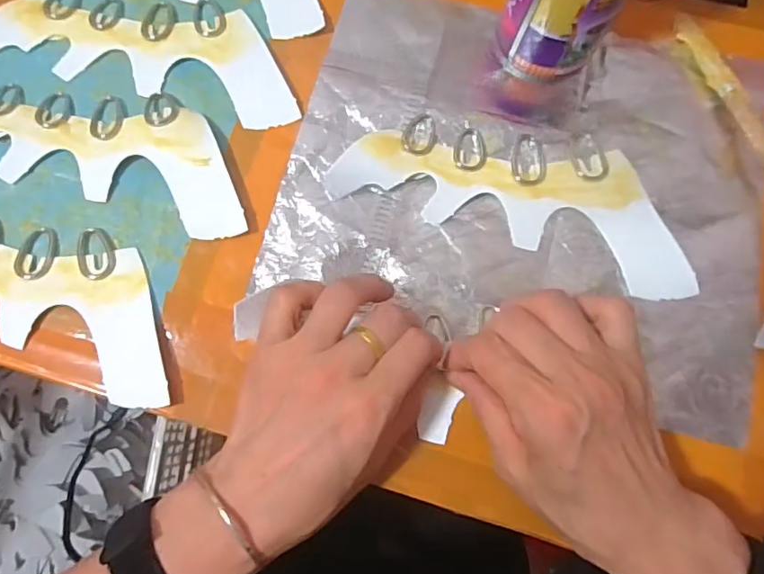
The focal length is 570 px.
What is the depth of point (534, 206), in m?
0.34
